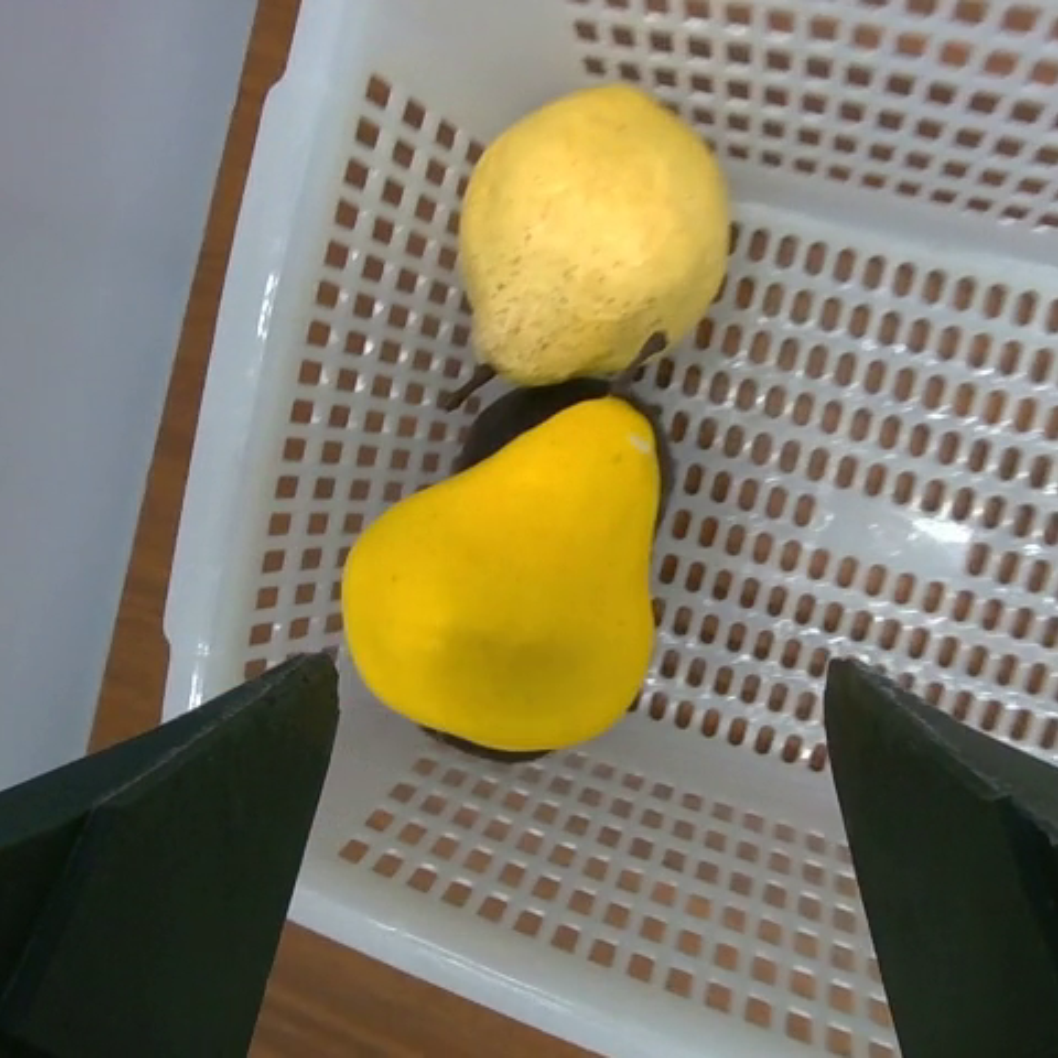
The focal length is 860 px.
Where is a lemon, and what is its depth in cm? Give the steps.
Pixel: (589, 232)
Edges: (567, 96), (621, 373)
Apparent size = sqrt((621 - 567)^2 + (373 - 96)^2) = 282 px
Actual size: about 7.2 cm
Distance from the camera = focal length * actual size / apparent size = 860 * 7.2 / 282 = 22.0 cm
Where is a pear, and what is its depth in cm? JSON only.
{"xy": [503, 596], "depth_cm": 19.5}
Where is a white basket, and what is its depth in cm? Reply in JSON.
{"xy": [1010, 508], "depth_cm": 27.0}
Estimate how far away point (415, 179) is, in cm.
22.8
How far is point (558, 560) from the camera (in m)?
0.199
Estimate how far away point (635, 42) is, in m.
0.216
